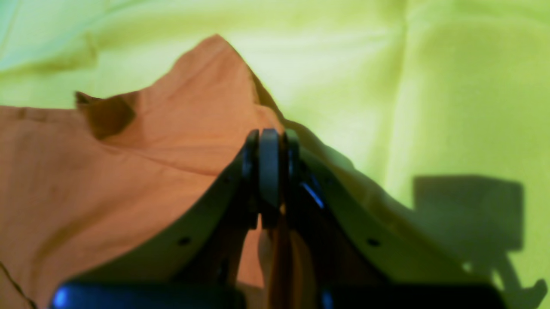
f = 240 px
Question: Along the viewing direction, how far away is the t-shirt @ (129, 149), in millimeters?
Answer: Depth: 171 millimeters.

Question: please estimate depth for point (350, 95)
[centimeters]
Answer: Maybe 14.6 centimeters.

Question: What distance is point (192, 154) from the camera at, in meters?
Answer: Around 0.155 meters.

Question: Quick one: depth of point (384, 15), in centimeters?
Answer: Around 14.6 centimeters.

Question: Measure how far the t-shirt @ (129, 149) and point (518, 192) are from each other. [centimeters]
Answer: Straight line: 23.5 centimeters.

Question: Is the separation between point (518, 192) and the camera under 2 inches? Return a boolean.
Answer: false

